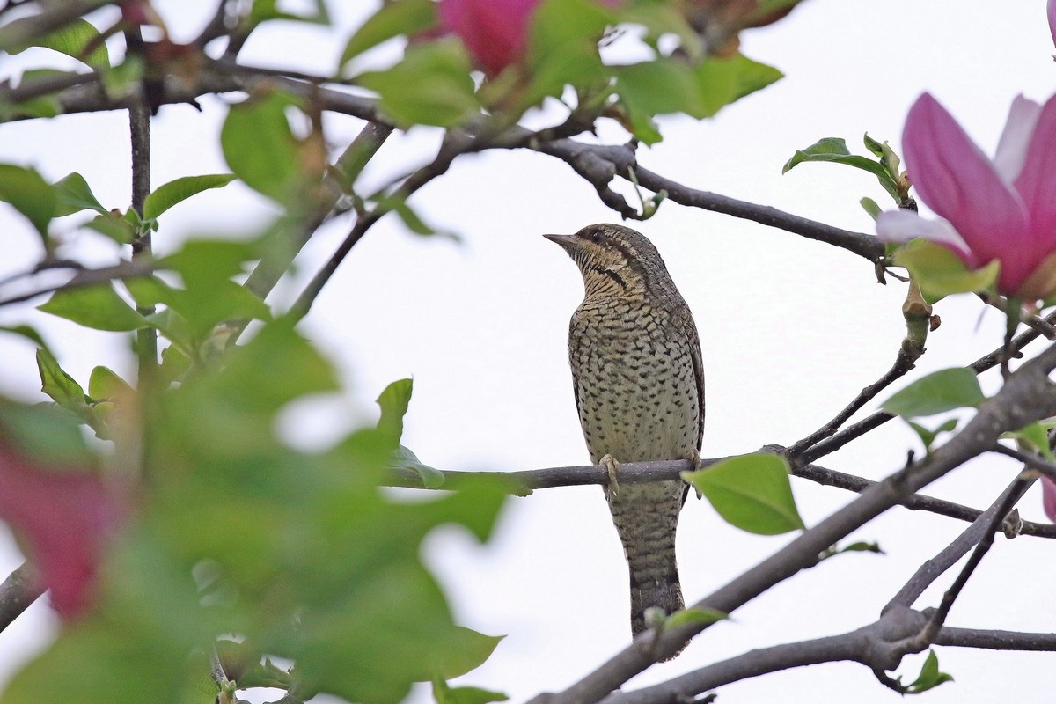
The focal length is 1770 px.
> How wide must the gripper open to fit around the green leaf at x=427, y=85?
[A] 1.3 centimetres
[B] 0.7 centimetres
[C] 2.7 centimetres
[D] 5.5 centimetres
C
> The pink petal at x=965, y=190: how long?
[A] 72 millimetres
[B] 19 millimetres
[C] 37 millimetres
A
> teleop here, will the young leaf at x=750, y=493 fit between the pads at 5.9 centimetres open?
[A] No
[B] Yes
B
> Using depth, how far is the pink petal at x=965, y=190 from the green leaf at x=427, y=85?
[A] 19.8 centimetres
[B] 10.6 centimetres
A
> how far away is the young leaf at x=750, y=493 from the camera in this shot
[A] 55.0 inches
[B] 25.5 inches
B
